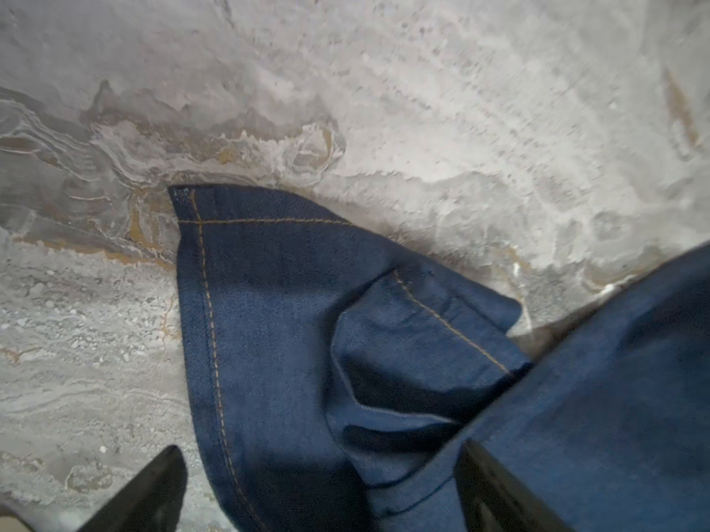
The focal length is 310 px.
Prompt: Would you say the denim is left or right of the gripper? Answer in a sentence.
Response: For alignment with the denim, the direction of travel is right.

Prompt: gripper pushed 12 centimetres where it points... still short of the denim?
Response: No.

